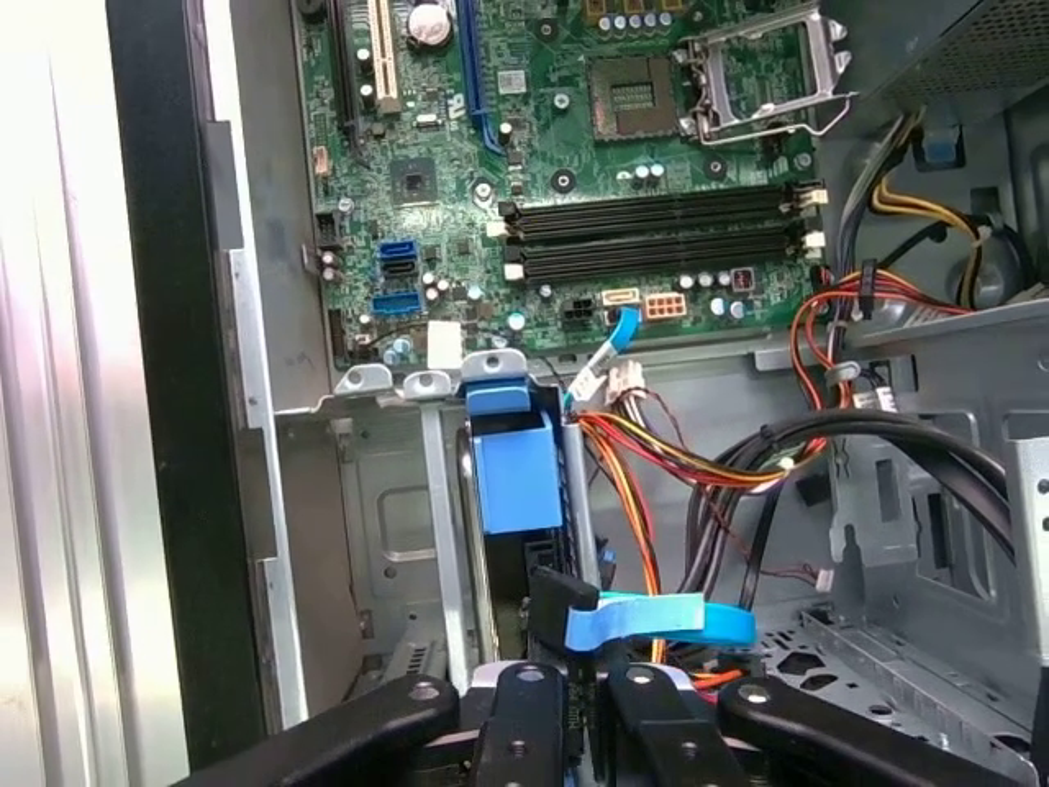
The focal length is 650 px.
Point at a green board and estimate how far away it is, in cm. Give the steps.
Pixel: (530, 69)
Endpoints: (314, 190), (810, 147)
Size in pixels = sqrt((810 - 314)**2 + (190 - 147)**2) = 498 px
Physical size ~ 24.4 cm
Depth = focal length * physical size / size in pixels = 650 * 24.4 / 498 = 31.8 cm
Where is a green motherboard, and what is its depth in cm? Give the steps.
Pixel: (446, 164)
Endpoints: (313, 186), (811, 142)
Size in pixels = sqrt((811 - 313)**2 + (186 - 142)**2) = 500 px
Physical size ~ 24.5 cm
Depth = focal length * physical size / size in pixels = 650 * 24.5 / 500 = 31.9 cm
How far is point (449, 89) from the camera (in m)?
0.315
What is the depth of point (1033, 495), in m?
0.172
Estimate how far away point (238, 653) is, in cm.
15.2
